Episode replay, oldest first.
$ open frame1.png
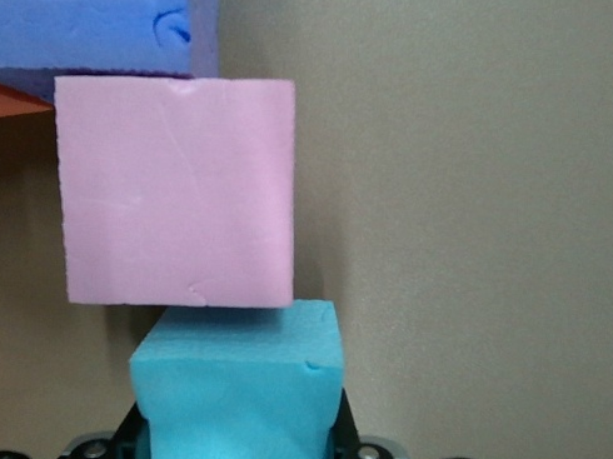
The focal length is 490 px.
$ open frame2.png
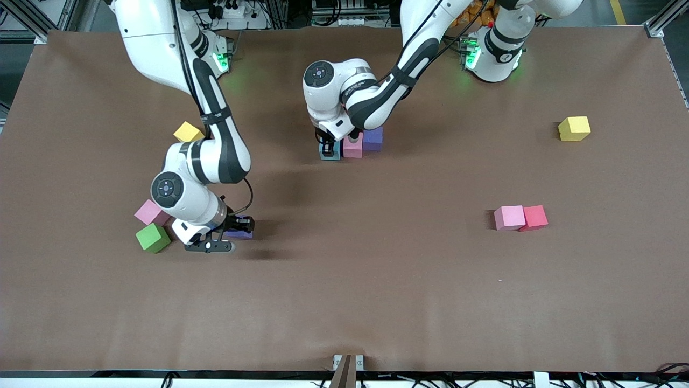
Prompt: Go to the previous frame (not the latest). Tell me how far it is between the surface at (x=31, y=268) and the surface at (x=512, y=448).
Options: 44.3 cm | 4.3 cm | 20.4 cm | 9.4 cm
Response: 20.4 cm

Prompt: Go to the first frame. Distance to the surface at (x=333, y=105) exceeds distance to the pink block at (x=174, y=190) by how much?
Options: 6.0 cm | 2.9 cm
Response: 6.0 cm

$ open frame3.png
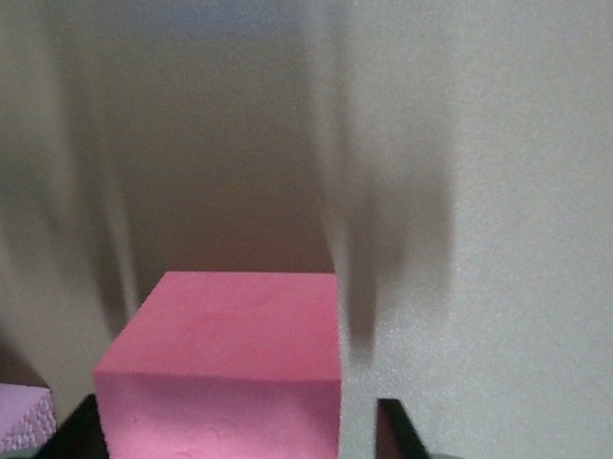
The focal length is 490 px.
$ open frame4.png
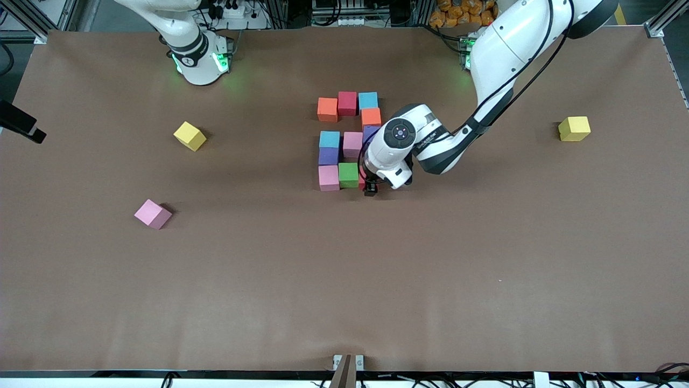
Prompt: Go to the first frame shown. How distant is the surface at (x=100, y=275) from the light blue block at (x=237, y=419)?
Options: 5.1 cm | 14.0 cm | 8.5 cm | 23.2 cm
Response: 5.1 cm

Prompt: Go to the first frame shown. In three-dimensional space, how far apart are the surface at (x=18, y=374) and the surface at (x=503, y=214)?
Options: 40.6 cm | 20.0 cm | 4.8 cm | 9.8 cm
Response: 20.0 cm

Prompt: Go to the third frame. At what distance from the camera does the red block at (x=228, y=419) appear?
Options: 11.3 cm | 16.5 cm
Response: 11.3 cm

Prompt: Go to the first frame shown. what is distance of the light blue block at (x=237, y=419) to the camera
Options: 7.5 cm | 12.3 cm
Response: 12.3 cm

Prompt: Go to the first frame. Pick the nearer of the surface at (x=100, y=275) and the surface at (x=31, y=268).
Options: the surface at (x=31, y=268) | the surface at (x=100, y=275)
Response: the surface at (x=100, y=275)

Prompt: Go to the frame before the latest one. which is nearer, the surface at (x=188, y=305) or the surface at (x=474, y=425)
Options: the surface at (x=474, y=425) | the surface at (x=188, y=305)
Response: the surface at (x=188, y=305)

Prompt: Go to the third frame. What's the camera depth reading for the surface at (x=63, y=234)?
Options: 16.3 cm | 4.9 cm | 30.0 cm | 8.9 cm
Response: 16.3 cm

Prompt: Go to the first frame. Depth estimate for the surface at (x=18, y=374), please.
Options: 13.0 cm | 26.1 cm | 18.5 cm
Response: 18.5 cm

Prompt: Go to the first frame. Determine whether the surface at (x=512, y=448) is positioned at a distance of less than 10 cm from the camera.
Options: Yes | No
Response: No

